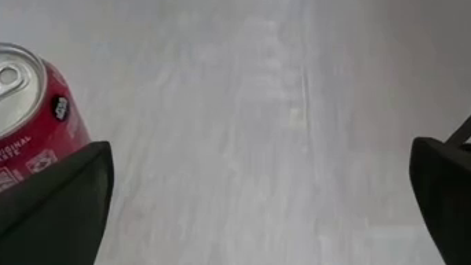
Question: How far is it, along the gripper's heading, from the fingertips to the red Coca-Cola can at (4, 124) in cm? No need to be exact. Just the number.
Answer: 8

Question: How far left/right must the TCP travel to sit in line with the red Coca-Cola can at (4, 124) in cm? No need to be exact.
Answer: 10 to the left

